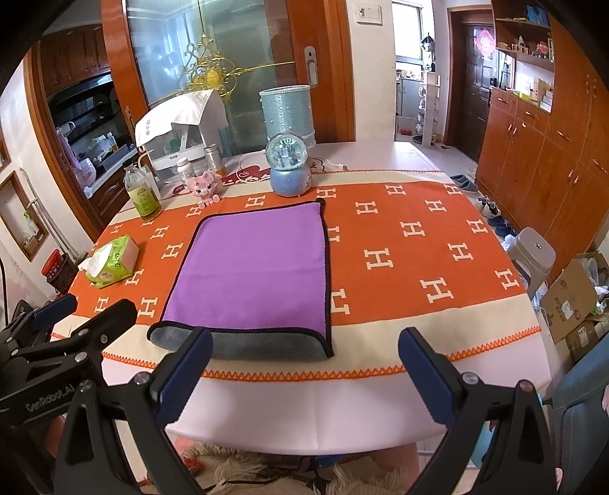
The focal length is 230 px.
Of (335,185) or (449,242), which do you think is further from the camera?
(335,185)

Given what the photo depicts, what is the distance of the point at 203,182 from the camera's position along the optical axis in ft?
1.75

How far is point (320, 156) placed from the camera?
69.7 cm

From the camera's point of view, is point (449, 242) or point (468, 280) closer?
point (468, 280)

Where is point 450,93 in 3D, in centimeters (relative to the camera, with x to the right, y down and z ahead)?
(187.2, -218.0, 195.9)

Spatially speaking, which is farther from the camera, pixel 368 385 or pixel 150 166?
pixel 150 166

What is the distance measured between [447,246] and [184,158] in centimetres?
75.5

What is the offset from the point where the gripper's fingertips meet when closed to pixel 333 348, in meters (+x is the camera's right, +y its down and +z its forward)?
(0.037, 0.080, 0.168)

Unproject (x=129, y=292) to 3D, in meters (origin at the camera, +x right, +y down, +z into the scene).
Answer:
(-0.384, 0.067, 0.400)

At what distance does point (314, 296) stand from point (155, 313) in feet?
0.97

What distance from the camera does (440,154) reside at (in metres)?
2.31

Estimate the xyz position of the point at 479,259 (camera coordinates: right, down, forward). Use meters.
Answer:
(0.338, -0.005, 0.359)

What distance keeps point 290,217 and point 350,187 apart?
0.18m

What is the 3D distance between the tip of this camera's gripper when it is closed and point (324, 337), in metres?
0.19

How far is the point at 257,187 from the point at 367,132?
0.49 meters

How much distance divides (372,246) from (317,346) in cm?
21.5

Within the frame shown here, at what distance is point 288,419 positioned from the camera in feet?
0.78

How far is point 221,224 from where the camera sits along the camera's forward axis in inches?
19.61

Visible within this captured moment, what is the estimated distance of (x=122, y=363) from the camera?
0.955 feet

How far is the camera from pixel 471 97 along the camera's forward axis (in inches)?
71.07

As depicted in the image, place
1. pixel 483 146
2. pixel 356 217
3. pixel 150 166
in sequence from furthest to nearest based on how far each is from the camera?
pixel 483 146
pixel 150 166
pixel 356 217

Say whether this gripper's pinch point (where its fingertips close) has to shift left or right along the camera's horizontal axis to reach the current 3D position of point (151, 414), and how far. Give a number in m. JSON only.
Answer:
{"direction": "left", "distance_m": 0.050}

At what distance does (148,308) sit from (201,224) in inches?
8.96

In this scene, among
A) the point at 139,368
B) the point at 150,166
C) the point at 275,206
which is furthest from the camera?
the point at 150,166

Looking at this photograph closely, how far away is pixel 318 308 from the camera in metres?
0.34

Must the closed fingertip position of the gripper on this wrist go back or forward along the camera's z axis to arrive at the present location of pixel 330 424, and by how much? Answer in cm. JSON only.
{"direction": "forward", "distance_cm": 10.1}

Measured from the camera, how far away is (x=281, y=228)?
46.1 centimetres
